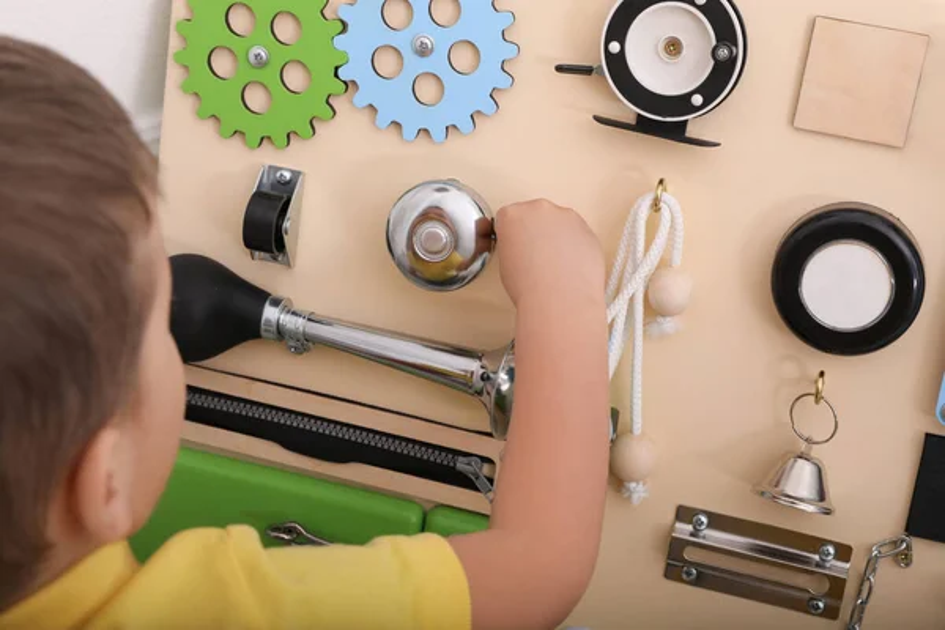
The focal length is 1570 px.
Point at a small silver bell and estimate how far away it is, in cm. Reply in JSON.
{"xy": [802, 470], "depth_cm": 75.9}
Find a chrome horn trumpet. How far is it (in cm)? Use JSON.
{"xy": [274, 317], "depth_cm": 82.1}
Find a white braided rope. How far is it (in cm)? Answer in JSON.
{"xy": [635, 289], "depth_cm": 77.3}
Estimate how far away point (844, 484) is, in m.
0.778
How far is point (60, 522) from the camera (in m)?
0.632
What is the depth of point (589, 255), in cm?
77.5
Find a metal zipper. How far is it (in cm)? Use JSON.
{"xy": [336, 440], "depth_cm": 83.7}
